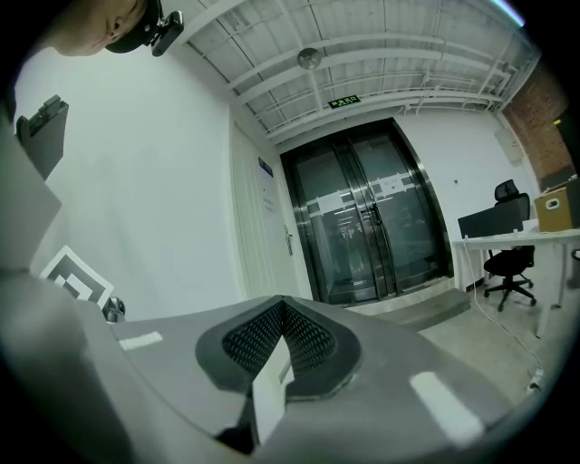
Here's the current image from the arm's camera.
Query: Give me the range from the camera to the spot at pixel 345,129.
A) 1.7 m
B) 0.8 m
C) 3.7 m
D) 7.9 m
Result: A) 1.7 m
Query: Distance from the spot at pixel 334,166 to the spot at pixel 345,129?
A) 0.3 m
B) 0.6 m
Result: B) 0.6 m
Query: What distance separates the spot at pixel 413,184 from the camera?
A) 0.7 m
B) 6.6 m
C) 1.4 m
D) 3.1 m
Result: C) 1.4 m
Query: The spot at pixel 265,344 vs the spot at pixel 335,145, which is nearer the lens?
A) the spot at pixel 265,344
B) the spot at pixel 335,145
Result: A) the spot at pixel 265,344
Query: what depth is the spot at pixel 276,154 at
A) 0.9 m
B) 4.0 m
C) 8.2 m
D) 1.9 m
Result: D) 1.9 m
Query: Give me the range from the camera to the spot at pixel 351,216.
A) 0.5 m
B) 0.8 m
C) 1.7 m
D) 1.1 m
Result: C) 1.7 m
